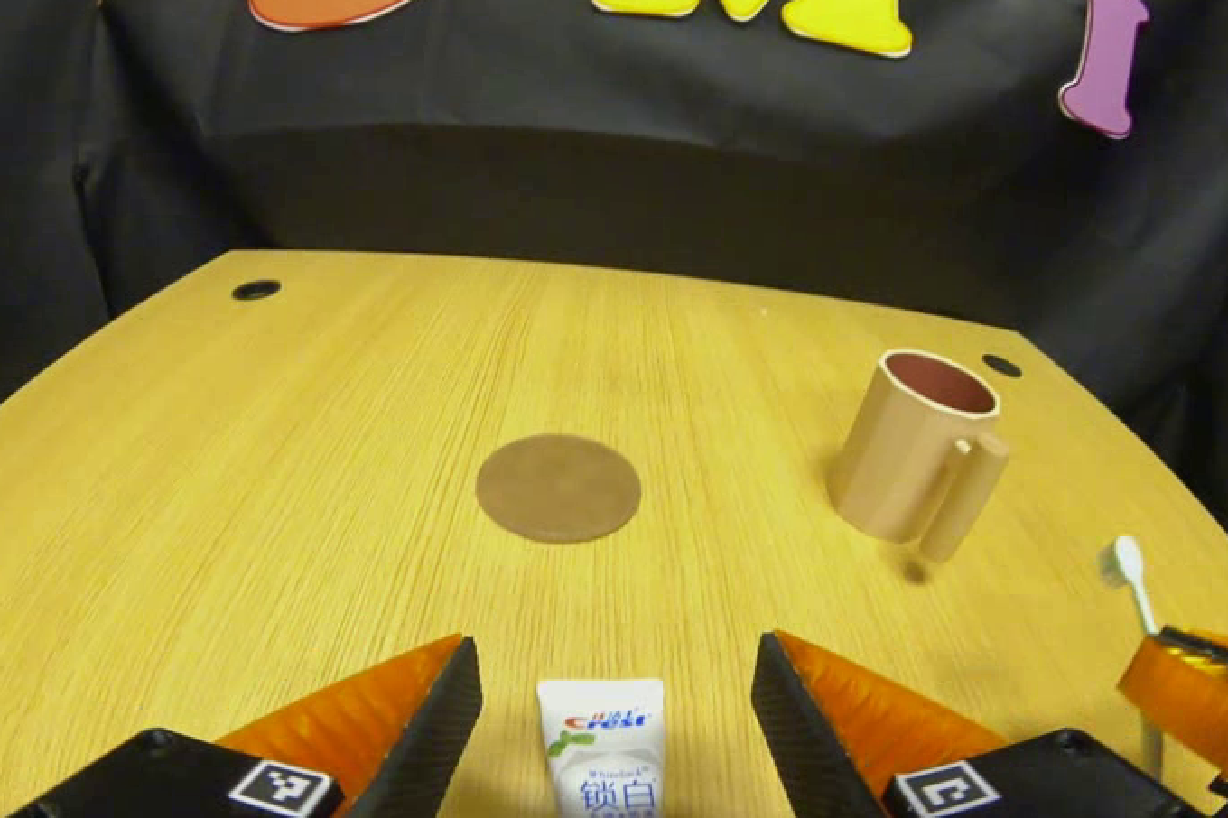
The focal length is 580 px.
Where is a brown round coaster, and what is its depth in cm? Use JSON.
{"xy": [557, 484], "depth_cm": 31.0}
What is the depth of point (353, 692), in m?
0.107
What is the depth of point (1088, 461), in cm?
40.0
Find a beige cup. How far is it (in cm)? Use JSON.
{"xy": [918, 466], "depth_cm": 26.6}
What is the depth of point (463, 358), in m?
0.418
